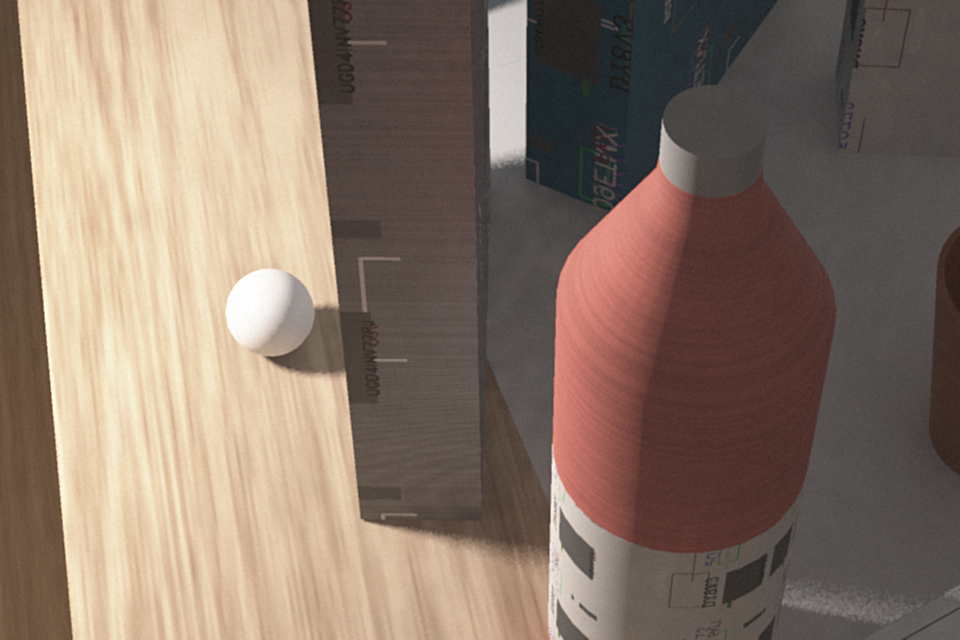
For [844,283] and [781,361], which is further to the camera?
[844,283]

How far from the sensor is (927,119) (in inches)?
38.44

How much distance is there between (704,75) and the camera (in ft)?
3.293

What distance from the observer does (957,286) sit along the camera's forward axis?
33.31 inches

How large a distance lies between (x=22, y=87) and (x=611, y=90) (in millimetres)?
1419

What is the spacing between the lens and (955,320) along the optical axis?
0.796 m

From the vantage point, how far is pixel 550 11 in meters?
0.898

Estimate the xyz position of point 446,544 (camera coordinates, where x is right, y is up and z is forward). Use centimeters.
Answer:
(-1.4, -9.6, 85.2)

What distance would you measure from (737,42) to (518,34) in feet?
0.379

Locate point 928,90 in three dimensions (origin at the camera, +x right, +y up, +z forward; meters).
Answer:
(0.216, 0.110, 0.962)

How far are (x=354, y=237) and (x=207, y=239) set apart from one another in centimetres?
26.0

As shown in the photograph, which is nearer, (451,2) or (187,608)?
(451,2)

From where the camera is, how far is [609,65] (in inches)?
35.52

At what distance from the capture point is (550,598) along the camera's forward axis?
756mm

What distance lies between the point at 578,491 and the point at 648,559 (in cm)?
3.3

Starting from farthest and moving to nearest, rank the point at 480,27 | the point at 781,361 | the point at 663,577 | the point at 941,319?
the point at 941,319
the point at 480,27
the point at 663,577
the point at 781,361

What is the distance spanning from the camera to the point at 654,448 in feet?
2.040
